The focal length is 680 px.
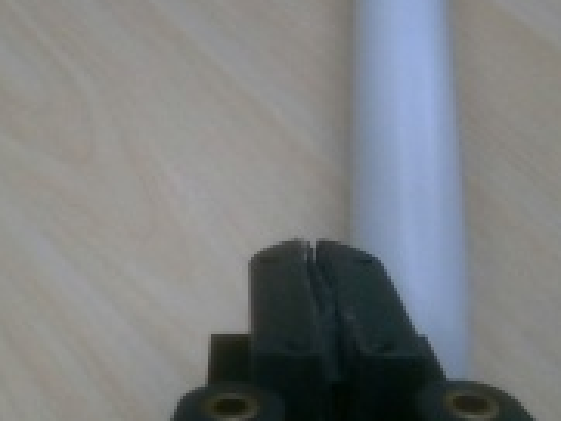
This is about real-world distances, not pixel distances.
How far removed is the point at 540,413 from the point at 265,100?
105mm

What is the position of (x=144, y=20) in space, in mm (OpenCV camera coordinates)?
(-42, -57, 206)

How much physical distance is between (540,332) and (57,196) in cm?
12.1

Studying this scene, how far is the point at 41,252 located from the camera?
162mm

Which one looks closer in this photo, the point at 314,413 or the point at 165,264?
the point at 314,413

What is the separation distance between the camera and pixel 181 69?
0.640ft

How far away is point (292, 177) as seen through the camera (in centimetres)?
17.6

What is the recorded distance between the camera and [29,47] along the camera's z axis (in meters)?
0.199

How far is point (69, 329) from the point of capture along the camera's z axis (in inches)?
5.95

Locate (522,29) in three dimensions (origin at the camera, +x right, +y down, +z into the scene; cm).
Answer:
(7.1, -5.4, 20.7)

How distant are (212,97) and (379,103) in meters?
0.050

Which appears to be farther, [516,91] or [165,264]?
[516,91]

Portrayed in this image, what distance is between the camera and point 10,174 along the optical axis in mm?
174

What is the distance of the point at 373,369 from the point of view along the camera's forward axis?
74 millimetres

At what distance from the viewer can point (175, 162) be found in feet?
0.582

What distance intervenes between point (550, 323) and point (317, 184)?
64mm

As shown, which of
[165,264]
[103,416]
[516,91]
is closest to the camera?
[103,416]

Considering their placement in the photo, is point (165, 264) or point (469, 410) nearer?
point (469, 410)

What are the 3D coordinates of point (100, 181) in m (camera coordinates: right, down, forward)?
(-0.047, -0.007, 0.174)

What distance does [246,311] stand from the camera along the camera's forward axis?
15.5 cm

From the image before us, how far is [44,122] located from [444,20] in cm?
11.0

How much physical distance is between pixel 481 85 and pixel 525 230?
4.8cm

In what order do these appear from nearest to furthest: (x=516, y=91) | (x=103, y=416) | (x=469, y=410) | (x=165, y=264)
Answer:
(x=469, y=410), (x=103, y=416), (x=165, y=264), (x=516, y=91)
